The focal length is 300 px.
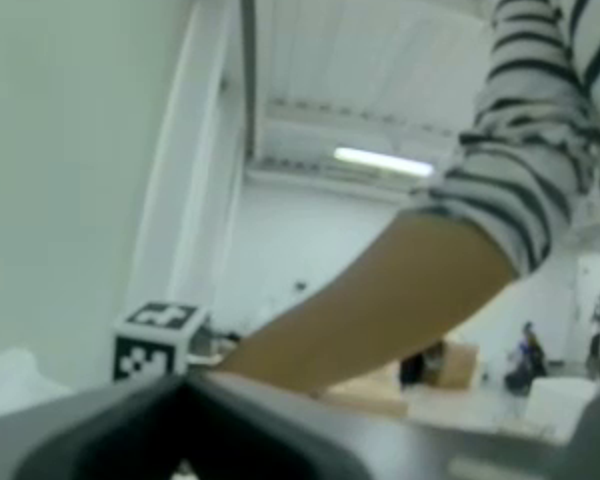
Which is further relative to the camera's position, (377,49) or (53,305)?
(377,49)

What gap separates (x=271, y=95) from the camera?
9.468ft

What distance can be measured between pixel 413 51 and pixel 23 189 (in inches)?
105.02

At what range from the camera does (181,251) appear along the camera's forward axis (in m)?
1.15

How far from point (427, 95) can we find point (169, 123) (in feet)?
8.13

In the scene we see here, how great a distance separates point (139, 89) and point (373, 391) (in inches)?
79.81

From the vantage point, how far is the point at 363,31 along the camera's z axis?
80.20 inches

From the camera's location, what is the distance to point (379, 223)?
4568 mm

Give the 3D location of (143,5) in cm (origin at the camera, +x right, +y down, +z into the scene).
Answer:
(-45.1, -79.5, 74.1)

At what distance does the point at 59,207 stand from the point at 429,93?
3054 mm

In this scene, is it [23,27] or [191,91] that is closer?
[23,27]

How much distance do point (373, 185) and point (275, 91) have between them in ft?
6.45

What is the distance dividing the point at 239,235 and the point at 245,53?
2547 millimetres

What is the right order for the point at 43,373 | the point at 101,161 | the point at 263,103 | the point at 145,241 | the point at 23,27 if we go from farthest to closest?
the point at 263,103 > the point at 145,241 > the point at 101,161 > the point at 43,373 > the point at 23,27

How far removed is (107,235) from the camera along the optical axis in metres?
0.81

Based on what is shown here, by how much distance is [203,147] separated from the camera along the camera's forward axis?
1234 millimetres

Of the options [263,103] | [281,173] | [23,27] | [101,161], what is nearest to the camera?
[23,27]

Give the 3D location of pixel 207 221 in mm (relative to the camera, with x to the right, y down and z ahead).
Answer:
(-653, -136, 2099)

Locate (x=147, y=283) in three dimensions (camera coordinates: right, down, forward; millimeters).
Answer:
(-586, 180, 1074)

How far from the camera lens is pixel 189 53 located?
4.016 feet

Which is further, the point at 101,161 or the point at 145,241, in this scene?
the point at 145,241

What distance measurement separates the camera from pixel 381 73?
249.4cm

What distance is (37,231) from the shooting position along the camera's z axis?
0.47 m
